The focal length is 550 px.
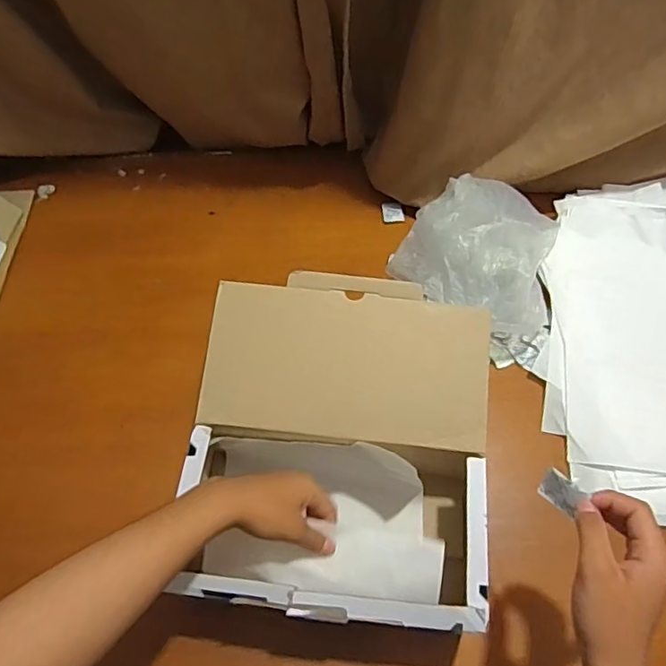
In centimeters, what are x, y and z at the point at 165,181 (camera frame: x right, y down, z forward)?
(-24.7, -22.4, 81.9)

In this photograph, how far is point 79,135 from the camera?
76.4cm

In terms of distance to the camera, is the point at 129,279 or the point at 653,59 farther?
the point at 129,279

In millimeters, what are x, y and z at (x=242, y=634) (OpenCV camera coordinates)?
(-87, 291, 540)

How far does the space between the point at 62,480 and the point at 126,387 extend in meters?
0.123

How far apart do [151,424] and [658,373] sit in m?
0.606

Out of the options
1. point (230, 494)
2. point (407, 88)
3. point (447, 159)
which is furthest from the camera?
point (447, 159)

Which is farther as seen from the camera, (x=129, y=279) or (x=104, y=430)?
(x=129, y=279)

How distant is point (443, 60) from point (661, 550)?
49.1 cm

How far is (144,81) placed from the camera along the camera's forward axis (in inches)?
28.31

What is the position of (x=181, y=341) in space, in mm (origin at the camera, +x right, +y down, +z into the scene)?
(-191, 10, 704)

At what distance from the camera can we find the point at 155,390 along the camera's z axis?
683 mm

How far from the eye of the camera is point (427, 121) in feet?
2.128

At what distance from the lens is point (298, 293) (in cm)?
56.5

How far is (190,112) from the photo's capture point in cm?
76.9

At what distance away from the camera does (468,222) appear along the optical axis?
626 mm

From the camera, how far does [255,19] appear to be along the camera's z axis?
61.9 cm

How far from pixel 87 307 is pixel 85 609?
1.476 feet

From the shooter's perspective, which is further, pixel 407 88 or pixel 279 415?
pixel 407 88

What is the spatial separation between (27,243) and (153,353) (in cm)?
25.1

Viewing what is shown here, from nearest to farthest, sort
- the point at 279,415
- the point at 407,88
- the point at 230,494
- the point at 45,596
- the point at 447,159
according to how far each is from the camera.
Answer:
the point at 45,596, the point at 230,494, the point at 279,415, the point at 407,88, the point at 447,159

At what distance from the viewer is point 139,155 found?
0.839 metres

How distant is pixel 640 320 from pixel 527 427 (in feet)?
0.651
